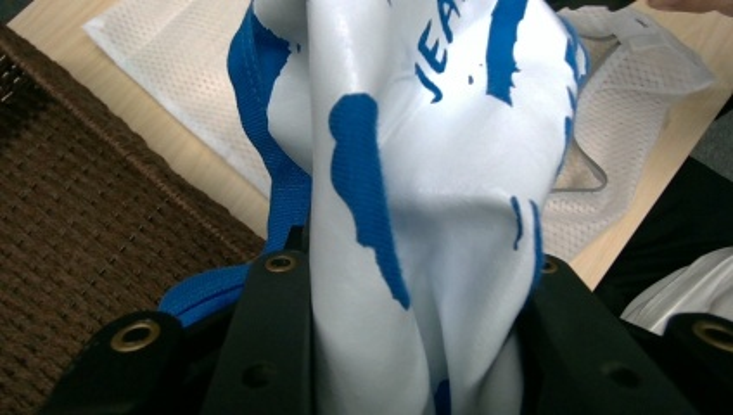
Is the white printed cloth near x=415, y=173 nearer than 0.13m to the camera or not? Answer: yes
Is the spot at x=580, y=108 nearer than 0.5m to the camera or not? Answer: yes
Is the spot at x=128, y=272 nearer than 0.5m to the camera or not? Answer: yes
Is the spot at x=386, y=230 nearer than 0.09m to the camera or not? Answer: yes
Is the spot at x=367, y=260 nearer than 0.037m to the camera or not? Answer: no
